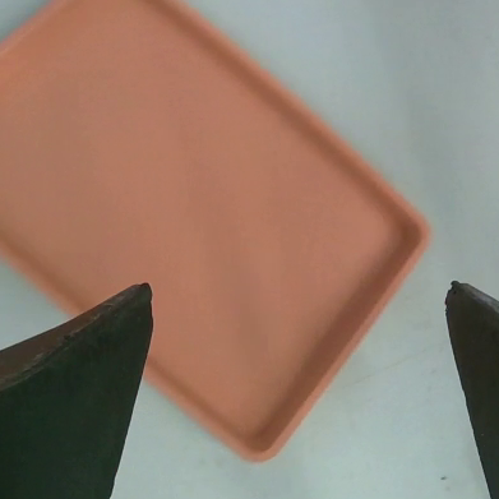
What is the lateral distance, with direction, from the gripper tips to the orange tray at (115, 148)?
0.143 metres left

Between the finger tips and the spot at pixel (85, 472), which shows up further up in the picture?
The finger tips

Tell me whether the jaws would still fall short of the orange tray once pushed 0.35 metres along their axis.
No

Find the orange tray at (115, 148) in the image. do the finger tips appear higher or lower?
Lower

